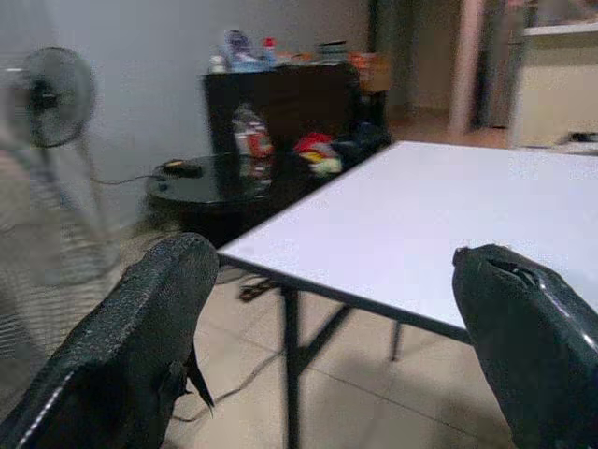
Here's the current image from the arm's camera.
Need to know how much deeper the spot at (297, 393) is than the spot at (158, 392). I need it in mm. Leave out the unit. -> 513
Need to know how much deeper the spot at (384, 414) is than the spot at (338, 325). I need it in mm. Leave out the unit. -> 277
Need to know how much deeper the spot at (249, 258) is than the spot at (106, 324). I need it in mm. Leave out the unit. -> 435
Find the depth of the spot at (509, 156). I need it in mm. Leave out the unit. -> 829
Tell me the distance between the spot at (338, 325) and the spot at (158, 392). I need it in mm. Leave out the unit. -> 598
